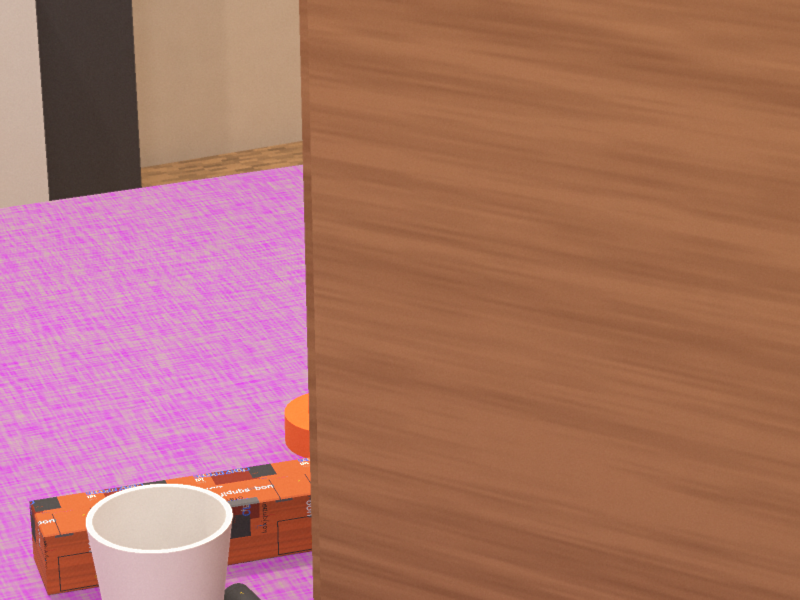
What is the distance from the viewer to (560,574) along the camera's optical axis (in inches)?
40.67

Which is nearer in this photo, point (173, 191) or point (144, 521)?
point (144, 521)

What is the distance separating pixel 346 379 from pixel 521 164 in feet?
0.49

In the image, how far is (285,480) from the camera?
124.8cm

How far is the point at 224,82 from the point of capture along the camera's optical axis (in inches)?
177.99

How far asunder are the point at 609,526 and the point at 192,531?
0.24m

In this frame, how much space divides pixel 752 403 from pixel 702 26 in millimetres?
162

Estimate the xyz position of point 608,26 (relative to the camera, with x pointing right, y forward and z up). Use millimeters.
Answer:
(85, 926, 111)

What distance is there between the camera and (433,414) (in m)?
1.04

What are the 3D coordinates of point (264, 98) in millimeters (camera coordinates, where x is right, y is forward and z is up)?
(-273, 4574, 405)

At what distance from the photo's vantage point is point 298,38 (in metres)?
4.56

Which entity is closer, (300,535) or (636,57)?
(636,57)

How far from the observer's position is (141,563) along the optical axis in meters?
1.08

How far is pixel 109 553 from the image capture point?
1087 millimetres

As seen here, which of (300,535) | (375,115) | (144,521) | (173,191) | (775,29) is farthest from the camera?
(173,191)

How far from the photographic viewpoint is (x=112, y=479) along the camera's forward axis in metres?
1.33

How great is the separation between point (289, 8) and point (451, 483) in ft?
11.66

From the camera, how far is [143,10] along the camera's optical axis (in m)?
4.39

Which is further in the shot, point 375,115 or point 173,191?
point 173,191

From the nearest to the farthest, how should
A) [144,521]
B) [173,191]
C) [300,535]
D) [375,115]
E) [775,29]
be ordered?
[775,29], [375,115], [144,521], [300,535], [173,191]

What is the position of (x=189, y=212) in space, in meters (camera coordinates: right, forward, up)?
(-0.161, 1.740, 0.067)

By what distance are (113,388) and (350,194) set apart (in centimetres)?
46.8

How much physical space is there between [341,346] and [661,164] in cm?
19.3
